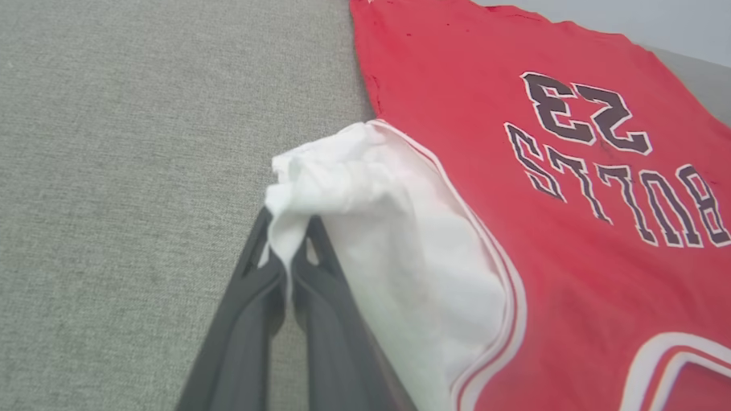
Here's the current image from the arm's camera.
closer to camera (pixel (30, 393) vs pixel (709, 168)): Pixel (30, 393).
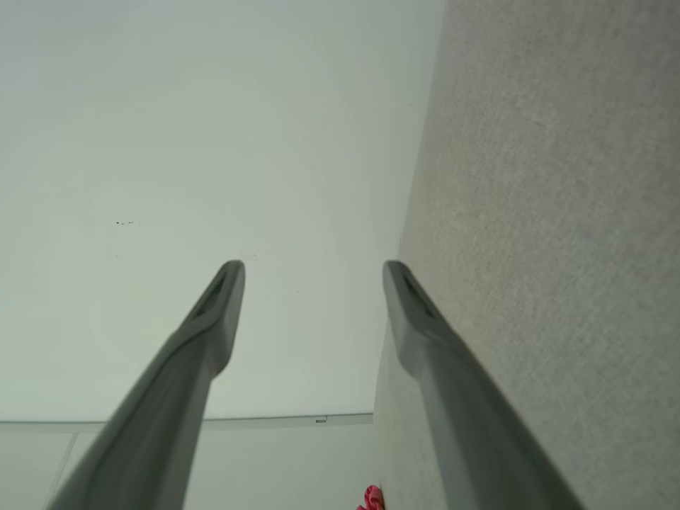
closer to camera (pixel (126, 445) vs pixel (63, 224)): Pixel (126, 445).
